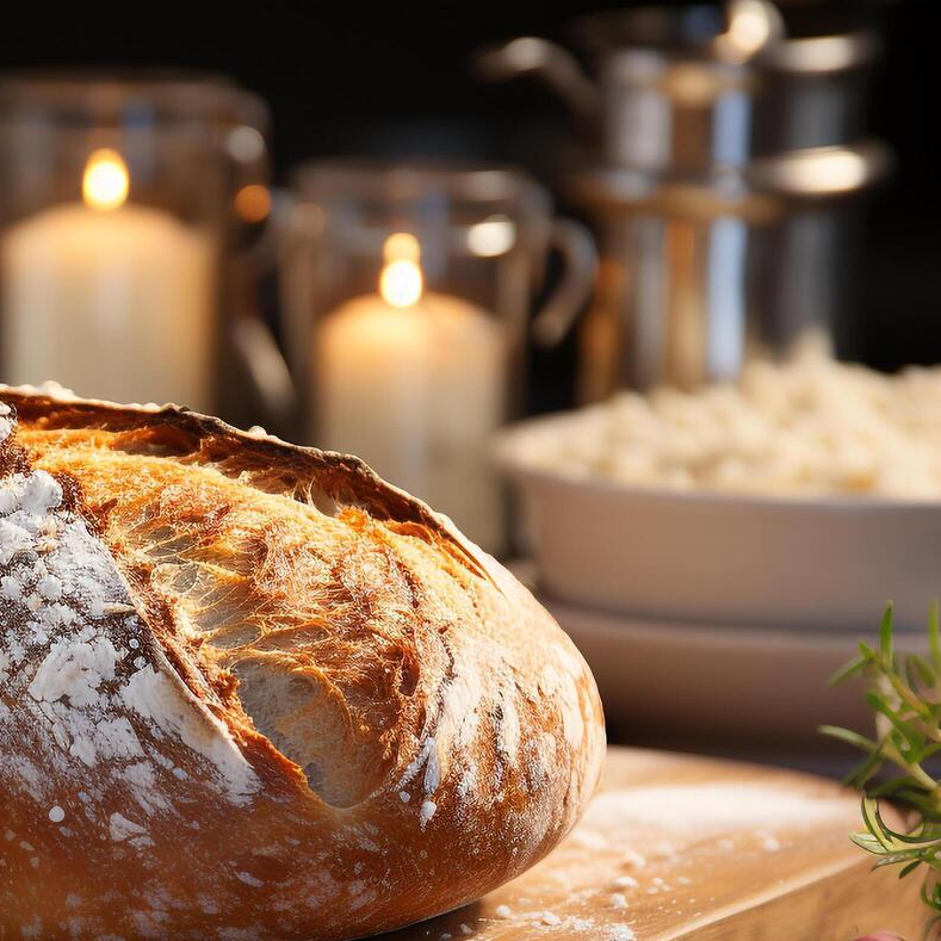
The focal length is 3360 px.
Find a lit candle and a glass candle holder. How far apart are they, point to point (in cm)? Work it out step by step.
Lit candle: at (418, 389), depth: about 104.3 cm
Glass candle holder: at (423, 317), depth: about 104.0 cm
Offset across the image: about 2.2 cm
Depth offset = 104.3 - 104.0 = 0.3 cm
Straight-line distance = sqrt(offset across the image^2 + depth offset^2) = sqrt(2.2^2 + 0.3^2) = 2.2 cm
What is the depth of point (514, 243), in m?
1.039
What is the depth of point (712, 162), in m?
1.023
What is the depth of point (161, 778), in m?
0.713
